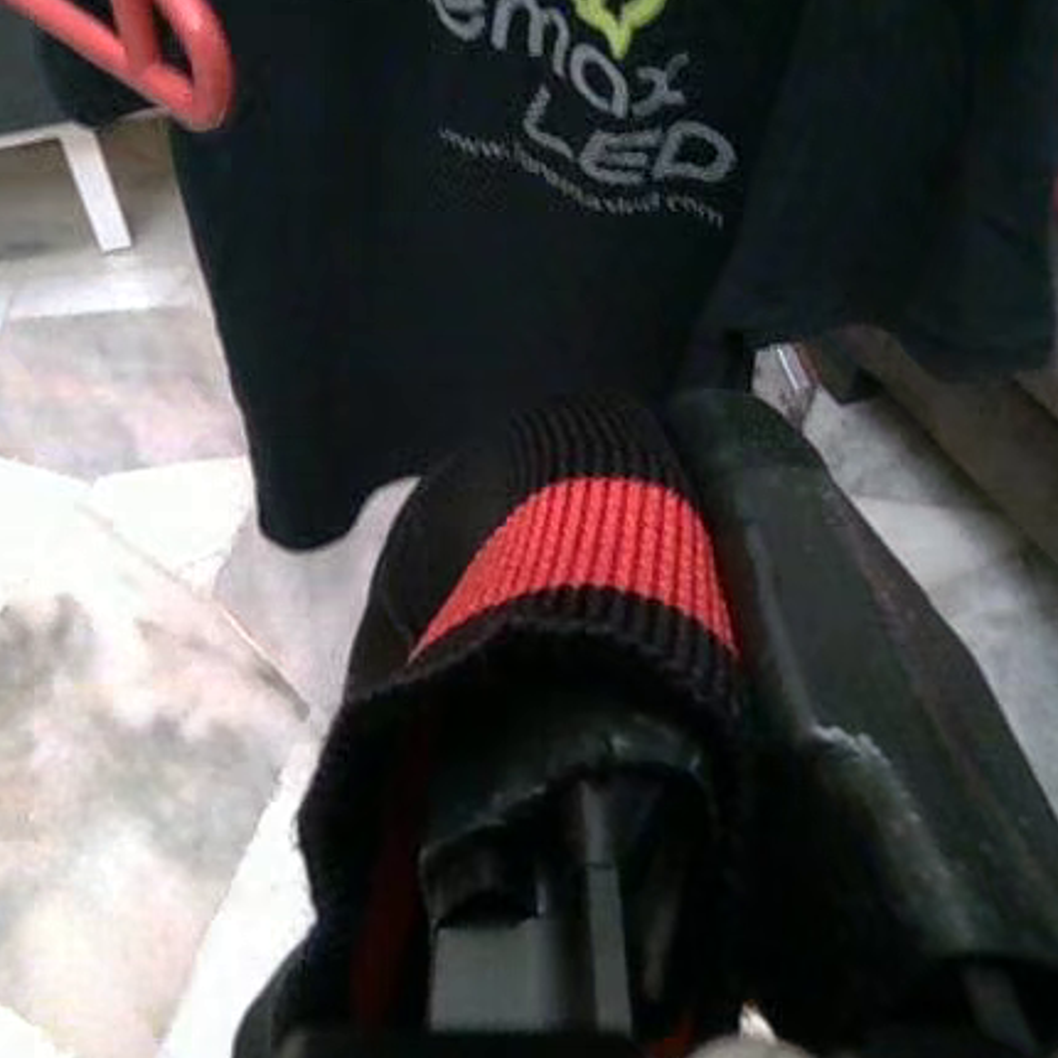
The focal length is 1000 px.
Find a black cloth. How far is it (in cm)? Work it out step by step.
Pixel: (552, 143)
Edge pixels: (193, 221), (1046, 221)
Span in pixels = 1046 − 193 = 853 px
Actual span ≈ 38.6 cm
Distance from the camera = focal length × actual span / span in pixels = 1000 × 38.6 / 853 = 45.3 cm
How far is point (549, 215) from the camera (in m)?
0.475
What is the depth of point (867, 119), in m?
0.367
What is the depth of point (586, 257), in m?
0.483
